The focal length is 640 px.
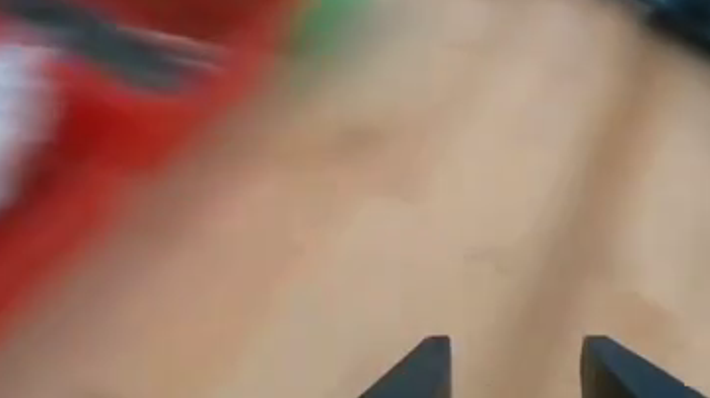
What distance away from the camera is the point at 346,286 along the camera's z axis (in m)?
0.29

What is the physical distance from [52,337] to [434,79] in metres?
0.25

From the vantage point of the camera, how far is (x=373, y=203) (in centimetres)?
32.3

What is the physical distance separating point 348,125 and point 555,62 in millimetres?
175

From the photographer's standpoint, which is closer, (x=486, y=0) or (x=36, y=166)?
(x=36, y=166)

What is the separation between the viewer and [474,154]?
0.36 metres

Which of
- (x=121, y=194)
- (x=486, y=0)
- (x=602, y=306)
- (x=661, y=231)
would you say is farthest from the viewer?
(x=486, y=0)

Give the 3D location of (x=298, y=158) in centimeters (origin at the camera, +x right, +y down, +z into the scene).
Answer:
(-2.6, -2.0, 33.2)

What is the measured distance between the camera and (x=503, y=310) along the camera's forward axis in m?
0.30

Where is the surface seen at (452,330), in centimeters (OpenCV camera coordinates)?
(4.4, 5.9, 28.4)

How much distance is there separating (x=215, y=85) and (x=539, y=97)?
0.21 m

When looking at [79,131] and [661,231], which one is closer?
[79,131]

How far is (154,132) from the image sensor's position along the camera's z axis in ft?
0.86

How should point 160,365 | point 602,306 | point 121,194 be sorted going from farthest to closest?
point 602,306, point 121,194, point 160,365

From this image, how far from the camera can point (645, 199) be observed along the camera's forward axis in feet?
1.21

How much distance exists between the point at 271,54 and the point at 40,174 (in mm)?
133

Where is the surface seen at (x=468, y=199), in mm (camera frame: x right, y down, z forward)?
(61, 1, 338)

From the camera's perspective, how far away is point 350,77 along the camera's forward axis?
1.243ft

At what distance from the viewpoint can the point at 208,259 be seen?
285 millimetres

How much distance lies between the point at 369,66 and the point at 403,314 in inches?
6.64

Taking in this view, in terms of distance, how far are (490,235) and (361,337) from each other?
93 mm

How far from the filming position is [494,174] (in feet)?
1.16

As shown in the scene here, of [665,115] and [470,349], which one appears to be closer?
[470,349]
